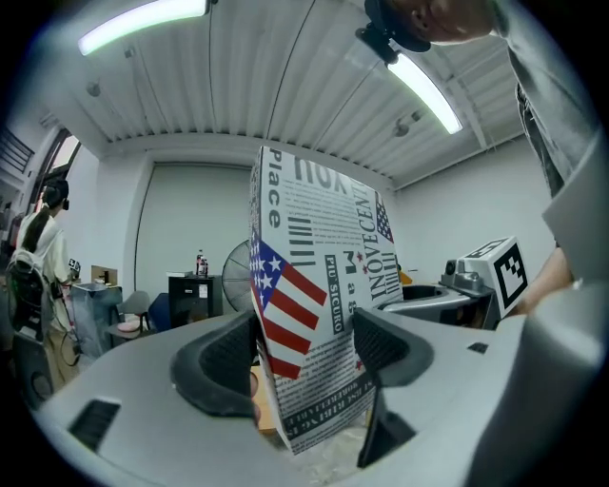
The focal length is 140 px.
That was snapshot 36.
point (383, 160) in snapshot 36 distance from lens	1.98 metres
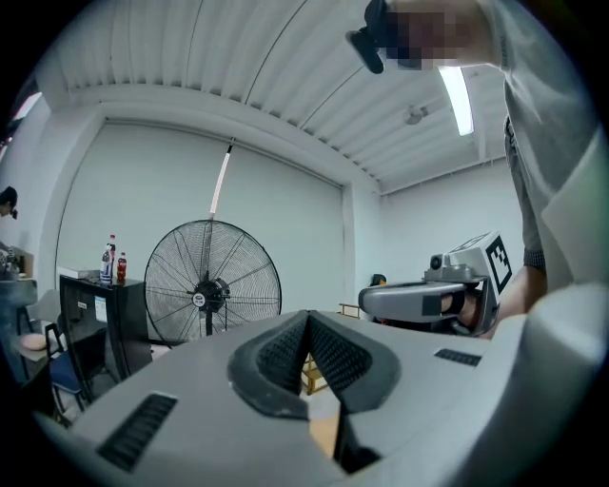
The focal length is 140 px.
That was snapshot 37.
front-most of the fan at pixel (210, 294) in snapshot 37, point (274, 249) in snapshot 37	The fan at pixel (210, 294) in snapshot 37
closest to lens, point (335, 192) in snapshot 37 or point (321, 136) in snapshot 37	Point (321, 136) in snapshot 37
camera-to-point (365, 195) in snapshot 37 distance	2.16 metres
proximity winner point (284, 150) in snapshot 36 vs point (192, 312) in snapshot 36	Point (192, 312) in snapshot 36
